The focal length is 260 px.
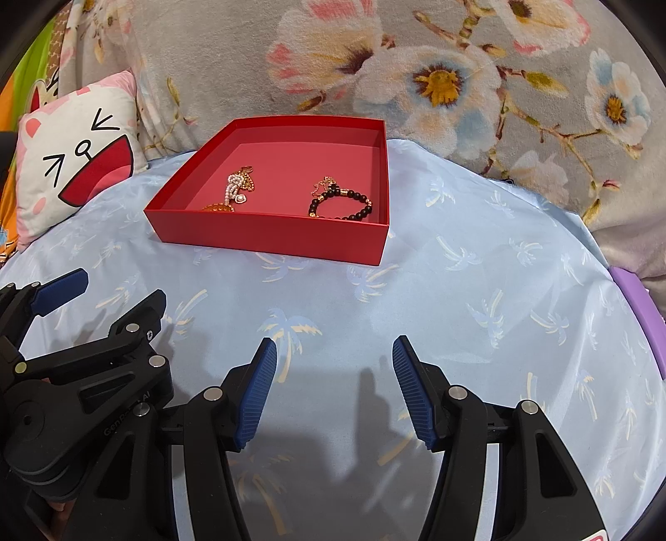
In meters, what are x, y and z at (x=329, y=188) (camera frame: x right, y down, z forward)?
(-0.006, -0.108, 0.290)

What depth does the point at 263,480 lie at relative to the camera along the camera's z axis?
9.8 centimetres

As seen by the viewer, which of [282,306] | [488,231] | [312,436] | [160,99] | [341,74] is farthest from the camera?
[160,99]

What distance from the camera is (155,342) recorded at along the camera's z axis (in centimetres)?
15.1

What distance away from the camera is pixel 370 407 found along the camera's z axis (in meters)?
0.134

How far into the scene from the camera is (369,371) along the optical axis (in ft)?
0.496

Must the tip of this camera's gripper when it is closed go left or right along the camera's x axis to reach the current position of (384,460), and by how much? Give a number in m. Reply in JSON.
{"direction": "right", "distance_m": 0.025}

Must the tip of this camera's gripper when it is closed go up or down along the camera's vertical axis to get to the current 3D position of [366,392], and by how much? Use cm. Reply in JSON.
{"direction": "down", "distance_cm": 3.0}

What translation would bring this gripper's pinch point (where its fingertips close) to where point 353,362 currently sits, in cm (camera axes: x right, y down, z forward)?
(1.1, 1.5, 2.7)

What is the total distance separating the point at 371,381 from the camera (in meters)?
0.147

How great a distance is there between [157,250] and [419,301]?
10.46 inches

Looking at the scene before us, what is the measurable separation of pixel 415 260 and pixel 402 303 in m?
0.054

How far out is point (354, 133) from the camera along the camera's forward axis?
34.7 centimetres

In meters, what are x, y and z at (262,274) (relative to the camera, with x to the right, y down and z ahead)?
(-0.061, -0.004, 0.211)

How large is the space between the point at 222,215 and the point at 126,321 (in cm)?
13.0

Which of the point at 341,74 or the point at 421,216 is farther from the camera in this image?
the point at 341,74

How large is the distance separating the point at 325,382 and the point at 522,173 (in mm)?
428

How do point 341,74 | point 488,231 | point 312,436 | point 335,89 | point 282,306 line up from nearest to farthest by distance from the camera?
point 312,436 → point 282,306 → point 488,231 → point 341,74 → point 335,89

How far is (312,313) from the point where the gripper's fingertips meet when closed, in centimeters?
5.9

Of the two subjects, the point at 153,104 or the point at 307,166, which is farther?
the point at 153,104

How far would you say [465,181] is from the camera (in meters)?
0.298

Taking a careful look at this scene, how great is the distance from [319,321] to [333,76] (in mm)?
349

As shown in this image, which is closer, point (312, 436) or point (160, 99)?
point (312, 436)

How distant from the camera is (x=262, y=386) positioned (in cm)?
9.2

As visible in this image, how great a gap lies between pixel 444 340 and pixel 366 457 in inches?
3.83

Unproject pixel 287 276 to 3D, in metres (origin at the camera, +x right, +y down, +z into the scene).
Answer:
(-0.039, -0.003, 0.211)

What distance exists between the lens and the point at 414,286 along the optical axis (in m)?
0.206
